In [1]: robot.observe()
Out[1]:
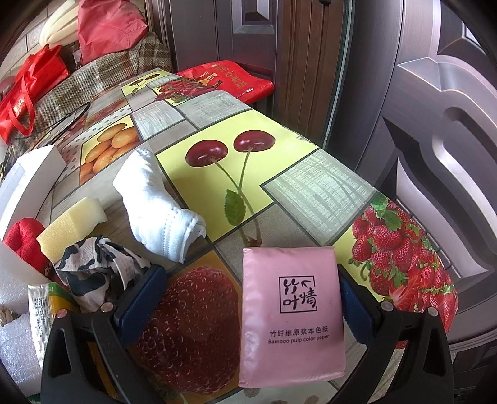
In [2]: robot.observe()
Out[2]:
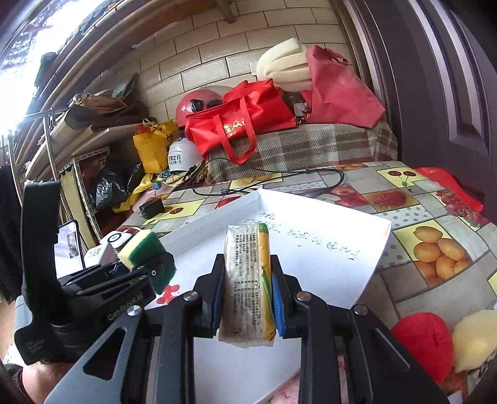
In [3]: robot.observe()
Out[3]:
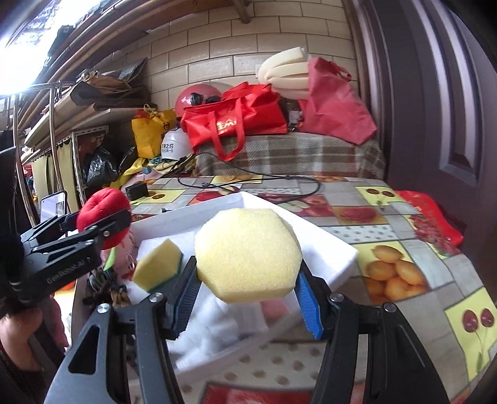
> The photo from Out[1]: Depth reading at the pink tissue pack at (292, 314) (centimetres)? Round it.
7
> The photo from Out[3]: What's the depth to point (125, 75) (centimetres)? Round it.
74
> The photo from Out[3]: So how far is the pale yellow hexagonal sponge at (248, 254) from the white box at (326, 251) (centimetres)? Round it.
16
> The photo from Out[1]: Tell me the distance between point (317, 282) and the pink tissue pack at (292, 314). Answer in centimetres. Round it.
2
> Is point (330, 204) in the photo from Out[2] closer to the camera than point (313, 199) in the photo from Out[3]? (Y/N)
Y.
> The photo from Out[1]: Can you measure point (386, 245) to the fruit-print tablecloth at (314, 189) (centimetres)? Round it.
7
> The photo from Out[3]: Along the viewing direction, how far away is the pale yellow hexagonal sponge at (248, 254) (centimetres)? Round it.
10
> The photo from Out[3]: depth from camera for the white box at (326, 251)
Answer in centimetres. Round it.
23
